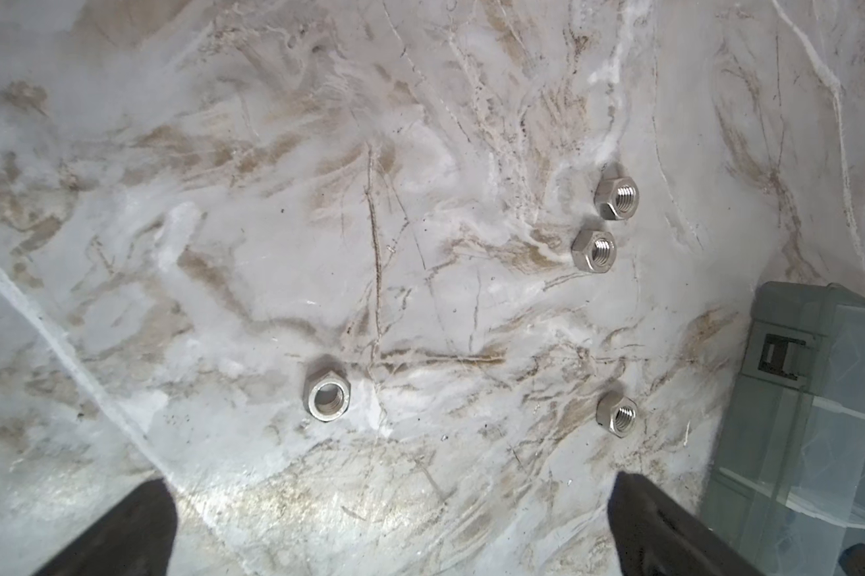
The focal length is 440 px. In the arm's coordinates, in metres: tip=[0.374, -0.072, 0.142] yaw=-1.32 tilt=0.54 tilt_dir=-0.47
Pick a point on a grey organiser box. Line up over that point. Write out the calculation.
Grey organiser box: at (853, 391)
Going straight down, the gripper lands at: (289, 347)
Offset right in the picture ≈ 0.398 m
Offset up in the picture ≈ -0.057 m
Picture right, in the arm's axes = (cos(yaw), sin(yaw)) = (cos(-1.32), sin(-1.32)) = (0.248, -0.969)
Picture up, in the arm's axes = (-sin(yaw), cos(yaw)) = (0.969, 0.248)
Move = offset right × picture right + offset up × picture up = 0.398 × (0.248, -0.969) + (-0.057) × (0.969, 0.248) = (0.043, -0.400) m
New position = tip + move = (0.374, -0.072) + (0.043, -0.400) = (0.417, -0.472) m
Distance to move = √(0.043² + (-0.400)²) = 0.402 m
Lined up to begin with (within 0.02 m)? 0.402 ≥ 0.02, so no
